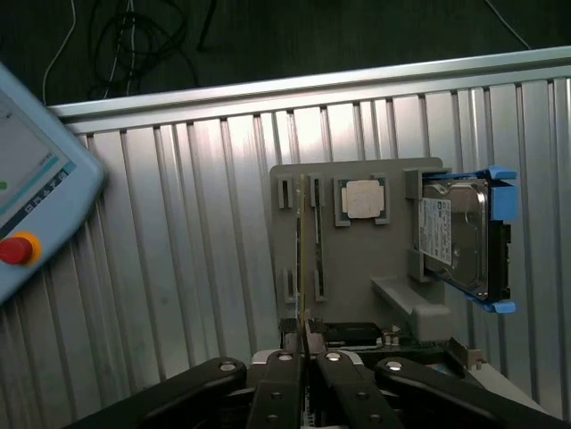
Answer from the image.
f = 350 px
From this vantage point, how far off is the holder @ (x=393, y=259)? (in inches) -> The holder @ (x=393, y=259) sits about 16.7 inches away.
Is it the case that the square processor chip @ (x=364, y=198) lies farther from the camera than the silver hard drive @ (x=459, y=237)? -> Yep.
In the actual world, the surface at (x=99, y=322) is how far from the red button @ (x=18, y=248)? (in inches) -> About 5.1 inches.
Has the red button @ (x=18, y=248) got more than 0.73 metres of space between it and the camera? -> Nope.
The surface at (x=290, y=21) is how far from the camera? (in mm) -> 1219 millimetres or so.
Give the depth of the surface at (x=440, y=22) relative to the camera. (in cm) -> Roughly 124.4 centimetres from the viewpoint.
